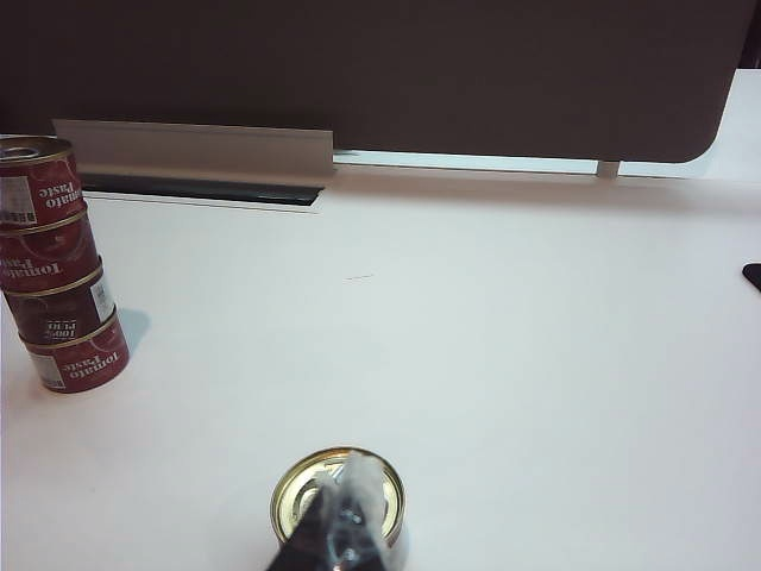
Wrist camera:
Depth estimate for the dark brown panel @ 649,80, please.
0.565 metres
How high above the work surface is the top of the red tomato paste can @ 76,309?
0.068 metres
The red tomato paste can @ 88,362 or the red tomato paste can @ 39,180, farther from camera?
The red tomato paste can @ 88,362
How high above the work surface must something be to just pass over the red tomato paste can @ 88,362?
0.032 metres
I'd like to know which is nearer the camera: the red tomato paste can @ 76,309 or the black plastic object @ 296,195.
The red tomato paste can
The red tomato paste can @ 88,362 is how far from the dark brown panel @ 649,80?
0.572 metres
